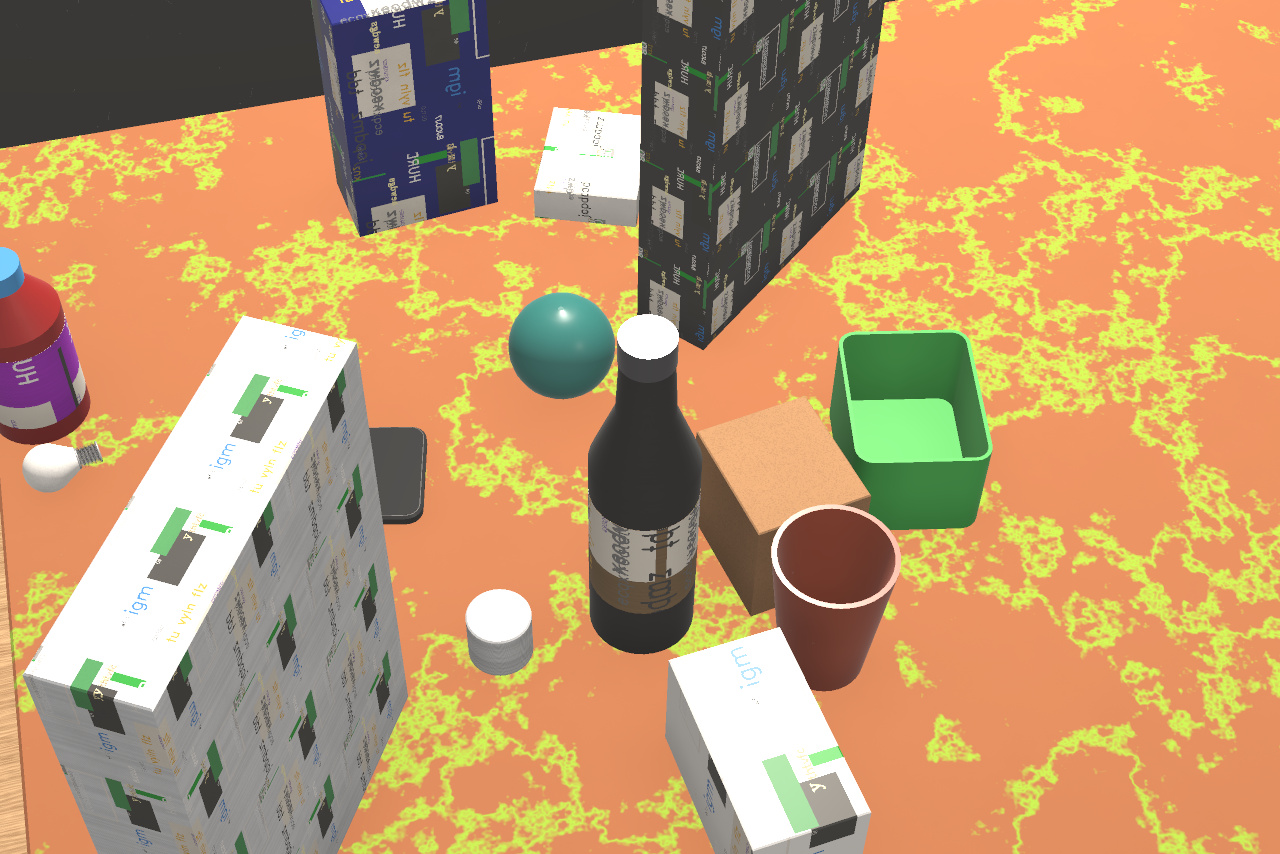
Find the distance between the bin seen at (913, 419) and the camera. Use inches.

47.1

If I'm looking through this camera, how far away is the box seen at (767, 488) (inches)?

41.7

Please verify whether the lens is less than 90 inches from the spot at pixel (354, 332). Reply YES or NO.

YES

